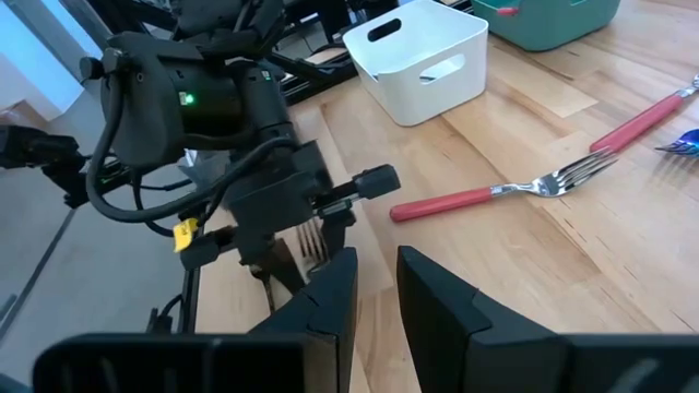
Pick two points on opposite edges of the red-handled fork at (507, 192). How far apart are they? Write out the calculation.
Real size ≈ 19.3 cm
Edge pixels: (403, 221), (613, 163)
Size in pixels = sqrt((613 - 403)^2 + (221 - 163)^2) = 218 px
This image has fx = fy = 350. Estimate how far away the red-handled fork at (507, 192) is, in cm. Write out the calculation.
Distance from the camera = focal length * real size / size in pixels = 350 * 19.3 / 218 = 31.0 cm
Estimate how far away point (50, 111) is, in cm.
439.4
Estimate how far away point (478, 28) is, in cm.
41.8
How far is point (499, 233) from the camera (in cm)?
30.2
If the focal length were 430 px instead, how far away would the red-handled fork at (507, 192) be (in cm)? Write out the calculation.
Distance from the camera = focal length * real size / size in pixels = 430 * 19.3 / 218 = 38.1 cm
